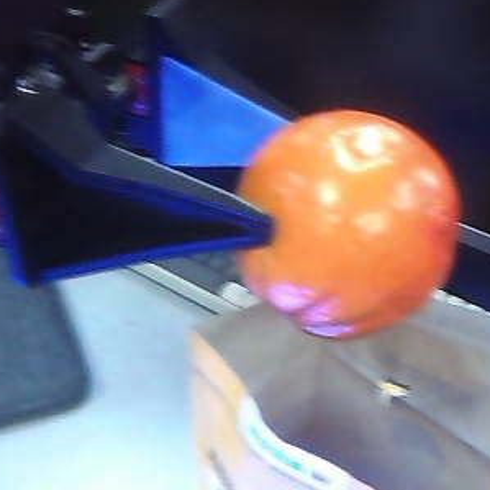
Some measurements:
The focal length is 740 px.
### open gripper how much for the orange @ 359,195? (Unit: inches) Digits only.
2.3

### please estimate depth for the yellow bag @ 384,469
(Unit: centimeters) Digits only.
41.9

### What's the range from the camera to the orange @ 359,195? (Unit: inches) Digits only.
9.0

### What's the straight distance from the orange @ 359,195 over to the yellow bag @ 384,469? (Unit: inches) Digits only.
8.8

